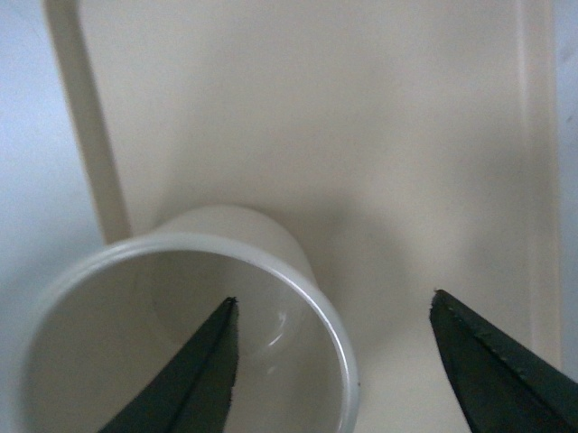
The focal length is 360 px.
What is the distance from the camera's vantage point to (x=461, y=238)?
18.4cm

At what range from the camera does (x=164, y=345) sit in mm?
167

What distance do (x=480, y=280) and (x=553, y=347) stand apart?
5.8 cm

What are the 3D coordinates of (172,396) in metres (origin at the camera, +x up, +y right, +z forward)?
(-0.033, -0.022, 0.067)

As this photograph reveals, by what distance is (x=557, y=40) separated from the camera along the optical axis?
175 millimetres

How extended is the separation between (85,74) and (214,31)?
2.39 inches

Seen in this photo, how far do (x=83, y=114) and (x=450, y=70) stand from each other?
0.569ft

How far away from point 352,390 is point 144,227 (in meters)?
0.118

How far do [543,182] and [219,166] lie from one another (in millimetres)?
164

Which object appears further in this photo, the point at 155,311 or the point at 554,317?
the point at 554,317

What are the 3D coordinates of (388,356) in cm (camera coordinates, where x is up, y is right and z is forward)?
(-7.2, 5.2, 18.8)

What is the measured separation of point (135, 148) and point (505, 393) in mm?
163

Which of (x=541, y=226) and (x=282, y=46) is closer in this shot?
(x=282, y=46)

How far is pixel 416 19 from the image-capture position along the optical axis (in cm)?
17.0

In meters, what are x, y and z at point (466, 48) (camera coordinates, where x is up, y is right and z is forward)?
(0.084, 0.086, 0.173)

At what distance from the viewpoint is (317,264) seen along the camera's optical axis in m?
0.179

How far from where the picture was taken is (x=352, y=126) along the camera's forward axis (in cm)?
17.3

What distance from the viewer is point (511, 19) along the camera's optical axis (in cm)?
17.3

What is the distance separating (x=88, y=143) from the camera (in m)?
0.163

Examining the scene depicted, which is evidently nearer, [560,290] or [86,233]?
[86,233]

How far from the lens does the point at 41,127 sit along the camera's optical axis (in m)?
0.160
